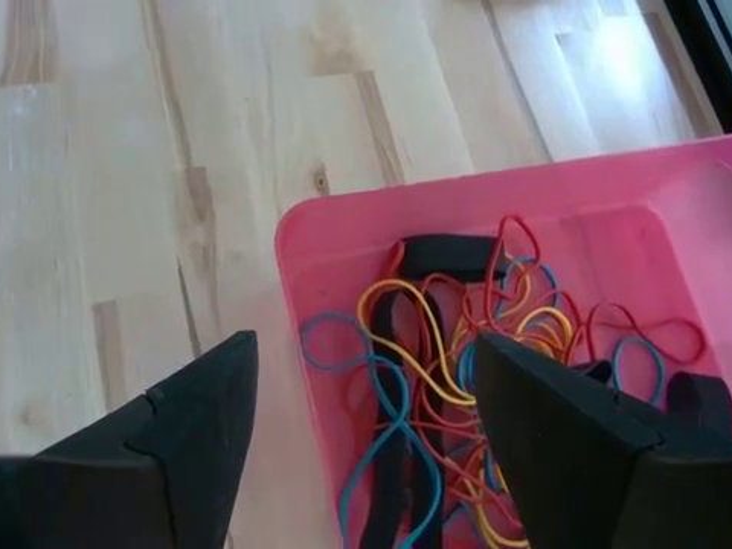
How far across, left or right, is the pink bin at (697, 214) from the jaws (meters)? 0.210 meters right
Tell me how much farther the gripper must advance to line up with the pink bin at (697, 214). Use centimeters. 19.2 centimeters
